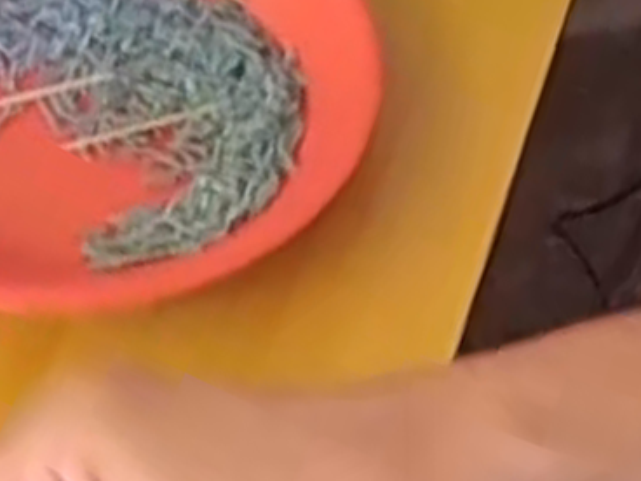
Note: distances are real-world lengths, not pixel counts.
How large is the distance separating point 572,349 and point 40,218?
0.731 ft

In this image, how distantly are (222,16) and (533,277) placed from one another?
0.612 m

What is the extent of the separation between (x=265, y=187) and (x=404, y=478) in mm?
192

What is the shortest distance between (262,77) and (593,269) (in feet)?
1.824

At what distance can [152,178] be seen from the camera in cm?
47.6

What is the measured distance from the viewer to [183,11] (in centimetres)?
51.3

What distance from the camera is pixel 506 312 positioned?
42.08 inches

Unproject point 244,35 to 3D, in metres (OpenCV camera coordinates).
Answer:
(-0.028, -0.074, 0.504)

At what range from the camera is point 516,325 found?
107.4 centimetres

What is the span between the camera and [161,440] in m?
0.279

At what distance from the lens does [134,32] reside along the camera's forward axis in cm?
50.7

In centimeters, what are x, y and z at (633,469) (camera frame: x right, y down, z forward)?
(6.7, 4.9, 30.2)

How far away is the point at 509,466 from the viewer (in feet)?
0.956

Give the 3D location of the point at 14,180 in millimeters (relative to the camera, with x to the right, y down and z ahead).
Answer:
(-106, -21, 478)

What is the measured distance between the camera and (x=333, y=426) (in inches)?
11.21

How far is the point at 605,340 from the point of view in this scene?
311 mm
